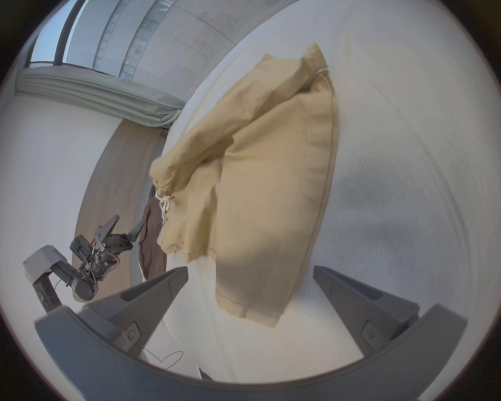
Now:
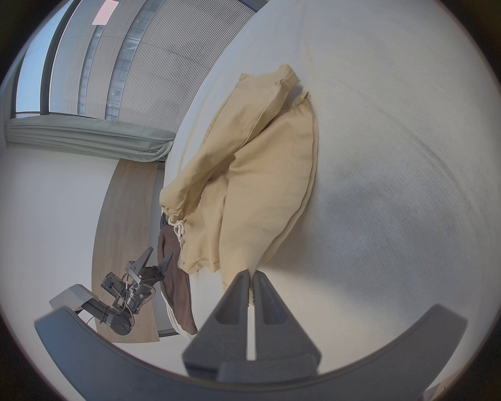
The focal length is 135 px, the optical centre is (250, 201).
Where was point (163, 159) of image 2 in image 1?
[167, 126]
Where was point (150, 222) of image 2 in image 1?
[141, 188]
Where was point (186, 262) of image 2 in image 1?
[165, 242]
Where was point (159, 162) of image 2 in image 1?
[162, 129]
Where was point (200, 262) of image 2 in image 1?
[178, 244]
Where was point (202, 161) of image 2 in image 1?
[195, 140]
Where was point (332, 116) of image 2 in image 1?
[360, 124]
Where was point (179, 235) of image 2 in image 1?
[164, 211]
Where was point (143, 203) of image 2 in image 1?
[138, 168]
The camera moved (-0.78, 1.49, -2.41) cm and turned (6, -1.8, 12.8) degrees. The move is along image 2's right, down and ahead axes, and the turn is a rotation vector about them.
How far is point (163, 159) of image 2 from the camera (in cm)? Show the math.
Match in image 1: (167, 126)
Lens distortion: too large to triangulate
Estimated depth ~ 113.1 cm
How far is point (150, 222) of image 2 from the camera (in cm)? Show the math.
Match in image 1: (141, 188)
Lens distortion: too large to triangulate
Estimated depth ~ 85.9 cm
